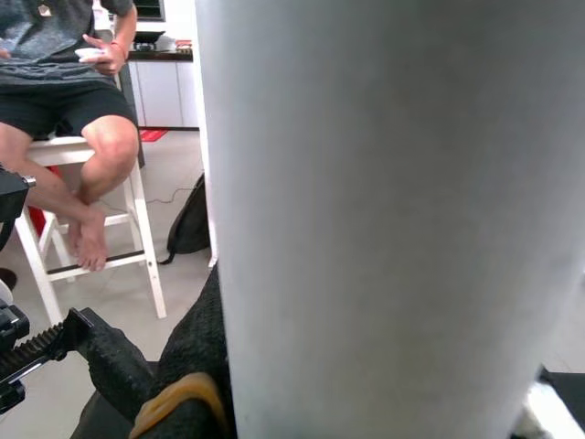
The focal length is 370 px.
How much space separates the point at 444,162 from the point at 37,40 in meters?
1.195

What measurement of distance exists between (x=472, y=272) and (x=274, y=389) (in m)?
0.038

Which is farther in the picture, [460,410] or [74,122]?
[74,122]

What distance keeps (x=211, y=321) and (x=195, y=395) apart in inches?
0.52

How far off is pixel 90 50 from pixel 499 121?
113.0 cm

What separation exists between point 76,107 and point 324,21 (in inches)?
44.55

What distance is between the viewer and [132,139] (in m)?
1.014

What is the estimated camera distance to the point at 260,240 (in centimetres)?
6.0

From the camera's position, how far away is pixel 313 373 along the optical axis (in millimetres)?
61

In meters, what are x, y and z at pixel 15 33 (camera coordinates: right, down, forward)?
(-0.692, -0.452, 0.912)

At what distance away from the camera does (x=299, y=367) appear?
6.1 cm

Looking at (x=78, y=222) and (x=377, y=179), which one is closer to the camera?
(x=377, y=179)

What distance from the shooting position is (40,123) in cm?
94.7

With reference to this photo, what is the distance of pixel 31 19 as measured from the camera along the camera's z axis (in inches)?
36.23

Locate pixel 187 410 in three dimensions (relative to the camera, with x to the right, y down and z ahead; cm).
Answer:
(-1.8, 3.2, 6.1)

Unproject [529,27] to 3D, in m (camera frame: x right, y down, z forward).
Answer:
(0.029, -0.023, 0.046)

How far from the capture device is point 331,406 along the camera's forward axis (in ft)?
0.204

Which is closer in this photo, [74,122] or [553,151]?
[553,151]

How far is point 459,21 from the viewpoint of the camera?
45 millimetres

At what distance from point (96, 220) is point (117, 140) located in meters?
0.305

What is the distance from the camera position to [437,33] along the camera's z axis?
46 mm
